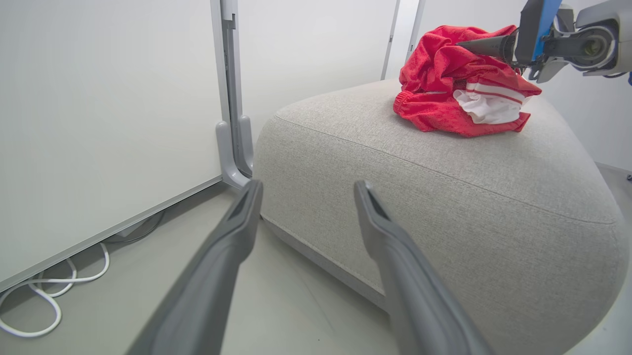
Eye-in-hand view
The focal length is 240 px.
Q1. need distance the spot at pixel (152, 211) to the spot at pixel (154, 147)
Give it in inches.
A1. ~6.5 in

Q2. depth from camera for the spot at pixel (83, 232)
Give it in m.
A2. ~0.468 m

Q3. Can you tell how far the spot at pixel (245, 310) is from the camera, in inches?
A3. ~18.1 in

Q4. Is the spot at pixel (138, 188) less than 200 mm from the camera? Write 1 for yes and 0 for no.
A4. 0

